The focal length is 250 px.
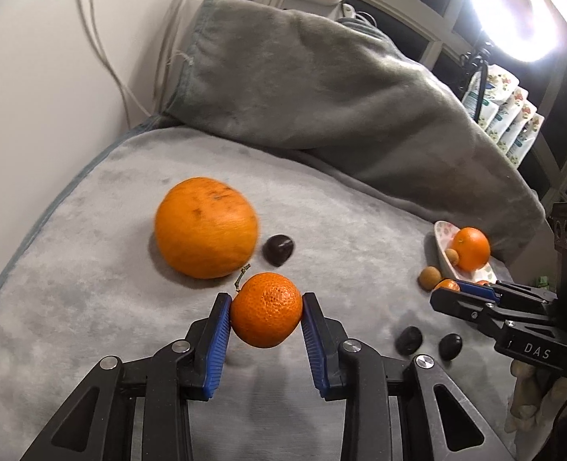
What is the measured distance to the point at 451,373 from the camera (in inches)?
6.72

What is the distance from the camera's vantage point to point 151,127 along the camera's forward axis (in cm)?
25.7

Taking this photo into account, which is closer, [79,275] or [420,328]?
[79,275]

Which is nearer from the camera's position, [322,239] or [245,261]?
[245,261]

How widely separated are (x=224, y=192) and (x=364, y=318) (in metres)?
0.148

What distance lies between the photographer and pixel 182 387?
2.36 inches

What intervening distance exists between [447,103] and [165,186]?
378 millimetres

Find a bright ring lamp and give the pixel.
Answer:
(519, 11)

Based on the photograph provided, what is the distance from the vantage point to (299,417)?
0.115 m

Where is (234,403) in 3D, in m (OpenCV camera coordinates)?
(-0.025, 0.096, 0.109)

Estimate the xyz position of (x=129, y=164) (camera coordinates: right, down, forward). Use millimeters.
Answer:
(-154, -68, 207)

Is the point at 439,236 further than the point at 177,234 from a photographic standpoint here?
Yes

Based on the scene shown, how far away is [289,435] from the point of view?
0.105 metres

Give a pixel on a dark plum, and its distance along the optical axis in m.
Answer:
(279, 249), 0.191 m

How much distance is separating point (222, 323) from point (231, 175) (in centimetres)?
19.1

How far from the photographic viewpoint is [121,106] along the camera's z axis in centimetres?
21.5

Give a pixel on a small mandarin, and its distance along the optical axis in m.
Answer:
(266, 315), 0.099 m

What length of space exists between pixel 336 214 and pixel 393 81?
19.0 centimetres

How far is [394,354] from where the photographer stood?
0.172 m

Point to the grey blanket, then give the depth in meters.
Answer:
(71, 311), 0.101 meters

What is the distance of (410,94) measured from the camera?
0.838 ft
